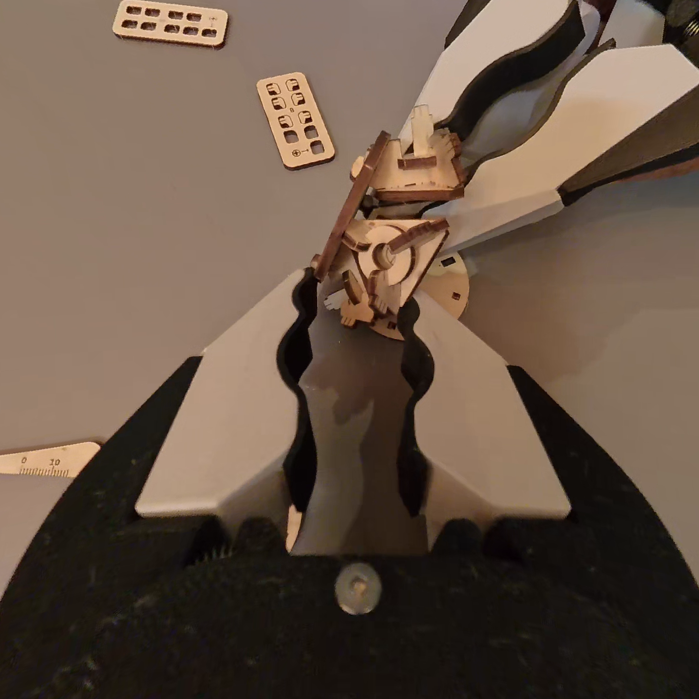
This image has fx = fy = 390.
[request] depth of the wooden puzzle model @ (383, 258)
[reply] 113 millimetres
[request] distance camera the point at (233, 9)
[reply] 200 millimetres
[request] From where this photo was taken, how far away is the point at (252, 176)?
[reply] 177 millimetres
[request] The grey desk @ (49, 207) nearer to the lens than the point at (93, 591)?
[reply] no
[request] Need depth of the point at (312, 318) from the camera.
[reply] 110 millimetres
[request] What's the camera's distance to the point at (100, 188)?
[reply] 172 millimetres
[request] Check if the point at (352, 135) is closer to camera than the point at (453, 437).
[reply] no
